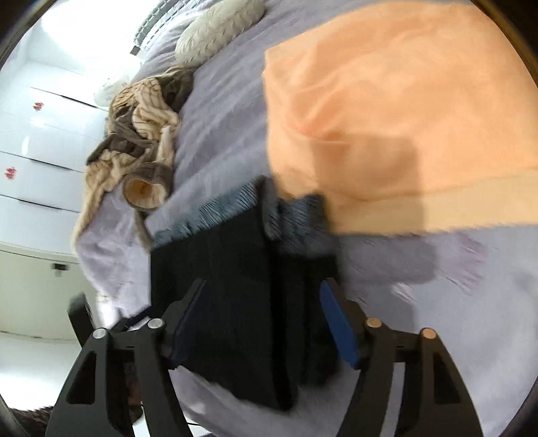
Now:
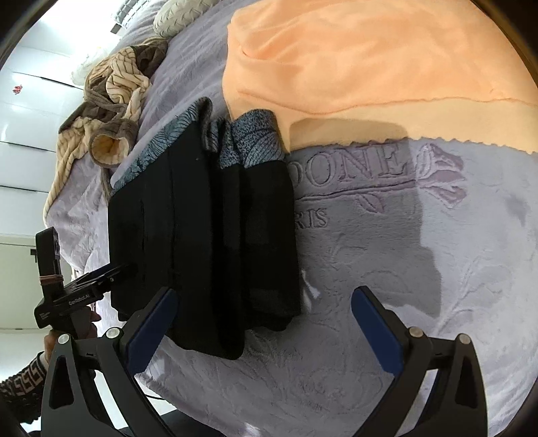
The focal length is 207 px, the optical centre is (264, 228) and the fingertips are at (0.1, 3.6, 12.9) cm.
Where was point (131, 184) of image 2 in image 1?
[179, 243]
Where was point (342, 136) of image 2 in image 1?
[385, 227]
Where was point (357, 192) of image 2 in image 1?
[393, 279]
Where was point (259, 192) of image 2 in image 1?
[316, 282]
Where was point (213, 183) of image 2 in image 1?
[273, 268]
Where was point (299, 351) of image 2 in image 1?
[338, 400]
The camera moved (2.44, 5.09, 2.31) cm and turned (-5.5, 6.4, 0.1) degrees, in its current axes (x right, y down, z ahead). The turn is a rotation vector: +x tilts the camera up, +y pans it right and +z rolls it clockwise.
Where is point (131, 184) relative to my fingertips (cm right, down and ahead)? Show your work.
In image 1: (179, 243)
Lens distortion: too large to triangulate
Depth by eye ≈ 19.2 cm
Right of the camera ≈ -14.8 cm
Down from the camera ≈ -4.9 cm
Offset = (right, down, depth) - fingertips = (-14.8, -4.9, 19.2) - (0.1, 3.6, 12.9) = (-14.9, -8.5, 6.3) cm
Between the fingers? no
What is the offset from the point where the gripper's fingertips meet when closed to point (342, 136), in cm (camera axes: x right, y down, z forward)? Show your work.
In image 1: (385, 227)
Lens distortion: too large to triangulate
Depth by eye ≈ 13.3 cm
Right of the camera ≈ 5.7 cm
Down from the camera ≈ -6.7 cm
Offset = (right, down, depth) - fingertips = (5.7, -6.7, 13.3) - (0.1, 3.6, 12.9) = (5.6, -10.3, 0.4) cm
Between the fingers? no
